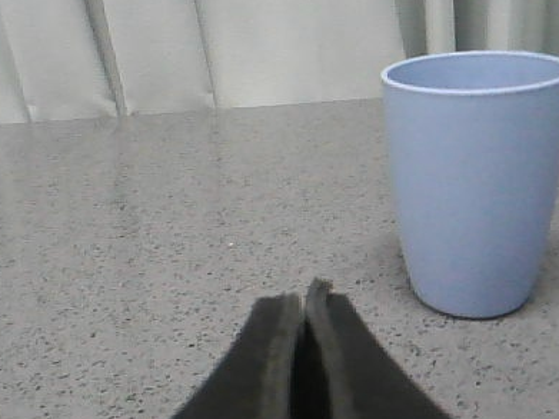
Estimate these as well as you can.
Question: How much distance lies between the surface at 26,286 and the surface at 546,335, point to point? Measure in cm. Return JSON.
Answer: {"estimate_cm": 26}

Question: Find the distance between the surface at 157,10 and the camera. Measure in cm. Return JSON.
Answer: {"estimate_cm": 65}

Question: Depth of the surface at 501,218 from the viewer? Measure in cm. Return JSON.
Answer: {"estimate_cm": 28}

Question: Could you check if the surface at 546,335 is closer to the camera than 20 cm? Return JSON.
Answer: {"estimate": false}

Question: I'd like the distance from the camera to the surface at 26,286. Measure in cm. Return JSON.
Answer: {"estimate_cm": 38}

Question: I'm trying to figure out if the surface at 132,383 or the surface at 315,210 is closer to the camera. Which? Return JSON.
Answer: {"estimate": "surface at 132,383"}

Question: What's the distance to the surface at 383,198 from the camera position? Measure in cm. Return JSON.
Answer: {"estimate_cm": 45}

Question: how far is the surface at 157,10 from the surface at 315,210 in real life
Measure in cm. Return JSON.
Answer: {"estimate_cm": 31}

